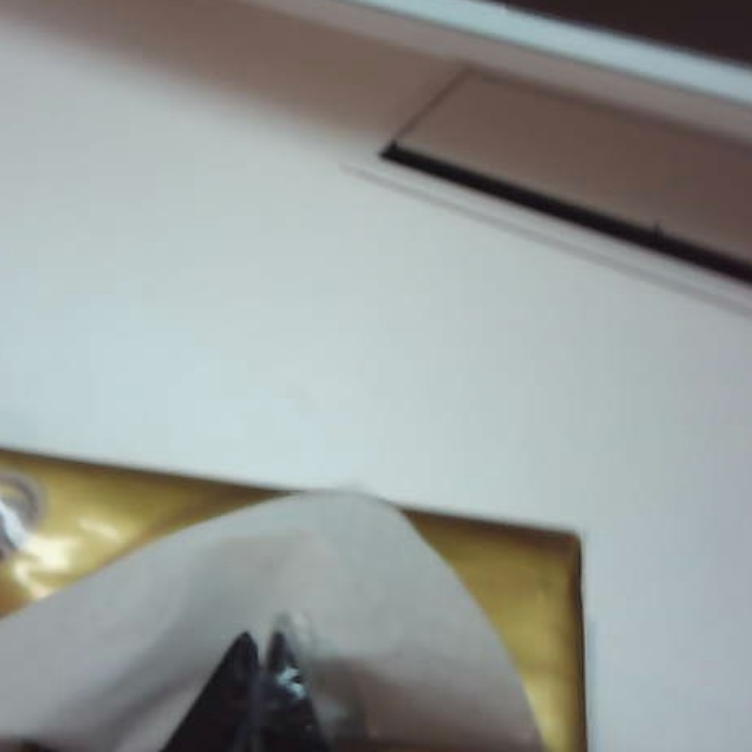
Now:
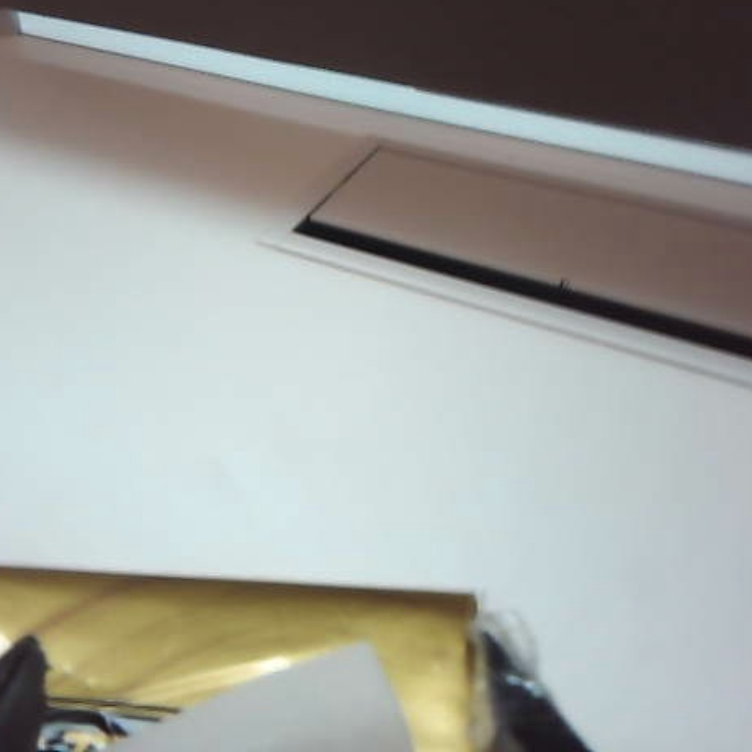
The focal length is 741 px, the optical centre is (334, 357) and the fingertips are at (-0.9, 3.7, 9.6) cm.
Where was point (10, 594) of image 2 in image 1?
[138, 491]
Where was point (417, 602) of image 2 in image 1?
[523, 536]
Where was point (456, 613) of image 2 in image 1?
[560, 548]
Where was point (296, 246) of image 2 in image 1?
[384, 172]
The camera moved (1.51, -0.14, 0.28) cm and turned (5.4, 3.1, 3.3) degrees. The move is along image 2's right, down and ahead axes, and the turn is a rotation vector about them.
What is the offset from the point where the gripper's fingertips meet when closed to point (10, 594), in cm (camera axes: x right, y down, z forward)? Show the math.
Same point in image 1: (138, 491)
Lens distortion: small
With the camera's turn undone = (138, 491) rotated by (-5.4, -3.1, -3.3) degrees = (100, 580)
Disparity in x = 100 − 10 = 90 px
Pixels from centre = 100 − 334 = -234 px
Depth = (focal length × move right − pixels from centre × move ahead) ÷ disparity = (741 × 1.51 − (-234) × 0.28) ÷ 90 = (1118.91 − (-65.52)) ÷ 90 = 1184.43 ÷ 90 = 13.2 cm
Right of the camera = (x − centre x) × depth ÷ focal length = (10 − 334) × 13.2 ÷ 741 = -5.8 cm
Down from the camera = (y − centre y) × depth ÷ focal length = (594 − 357) × 13.2 ÷ 741 = 4.2 cm
Offset = (right, down, depth) − fingertips = (-5.8, 4.2, 13.2) − (-0.9, 3.7, 9.6) = (-4.9, 0.5, 3.6) cm
Would the fingertips close on that exact spot? no
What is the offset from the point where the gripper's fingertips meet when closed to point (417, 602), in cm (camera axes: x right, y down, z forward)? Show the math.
Same point in image 1: (523, 536)
Lens distortion: small
With the camera's turn undone = (523, 536) rotated by (-5.4, -3.1, -3.3) degrees = (497, 599)
Disparity in x = 497 − 417 = 80 px
Pixels from centre = 497 − 334 = 163 px
Depth = (focal length × move right − pixels from centre × move ahead) ÷ disparity = (741 × 1.51 − 163 × 0.28) ÷ 80 = (1118.91 − 45.64) ÷ 80 = 1073.27 ÷ 80 = 13.4 cm
Right of the camera = (x − centre x) × depth ÷ focal length = (417 − 334) × 13.4 ÷ 741 = 1.5 cm
Down from the camera = (y − centre y) × depth ÷ focal length = (602 − 357) × 13.4 ÷ 741 = 4.4 cm
Offset = (right, down, depth) − fingertips = (1.5, 4.4, 13.4) − (-0.9, 3.7, 9.6) = (2.4, 0.7, 3.8) cm
Would the fingertips close on that exact spot? no
